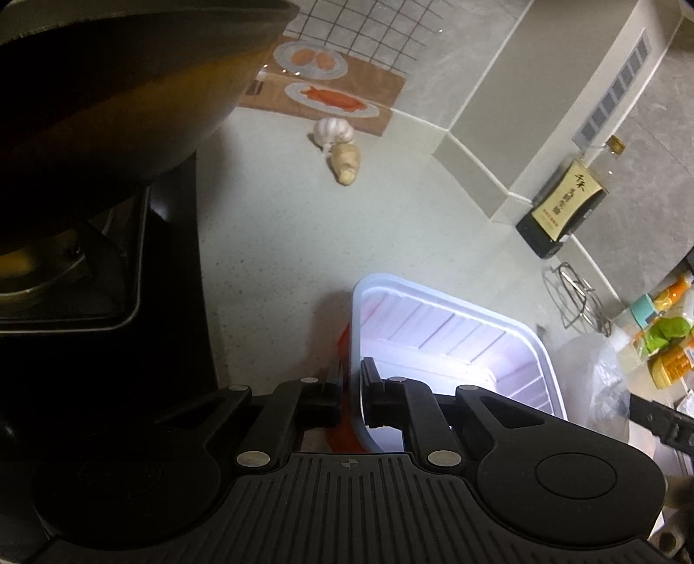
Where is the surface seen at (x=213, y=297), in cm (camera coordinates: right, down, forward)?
(-8.8, 0.7, 20.0)

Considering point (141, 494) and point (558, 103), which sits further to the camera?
point (558, 103)

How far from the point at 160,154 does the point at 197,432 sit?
0.089 metres

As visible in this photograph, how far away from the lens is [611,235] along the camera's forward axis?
1.544ft

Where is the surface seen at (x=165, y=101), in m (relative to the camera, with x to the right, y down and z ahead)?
(-0.052, -0.053, 0.070)

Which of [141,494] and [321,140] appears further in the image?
[321,140]

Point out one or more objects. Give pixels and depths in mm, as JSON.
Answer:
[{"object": "dark wok", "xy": [113, 96], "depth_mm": 54}, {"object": "white plastic tray", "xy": [451, 330], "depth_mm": 225}]

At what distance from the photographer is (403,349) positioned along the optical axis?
0.231 metres

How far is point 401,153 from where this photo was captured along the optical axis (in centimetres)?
52.2

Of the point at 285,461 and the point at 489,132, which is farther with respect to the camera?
the point at 489,132

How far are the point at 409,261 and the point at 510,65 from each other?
1.480 ft

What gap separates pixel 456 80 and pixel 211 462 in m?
0.633

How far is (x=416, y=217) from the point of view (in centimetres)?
38.9

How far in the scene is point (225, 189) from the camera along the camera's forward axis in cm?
27.1

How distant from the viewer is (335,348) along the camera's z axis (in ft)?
0.710

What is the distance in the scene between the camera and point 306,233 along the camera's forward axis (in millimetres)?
280

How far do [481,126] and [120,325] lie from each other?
0.603 m

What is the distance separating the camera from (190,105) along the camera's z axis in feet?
0.270
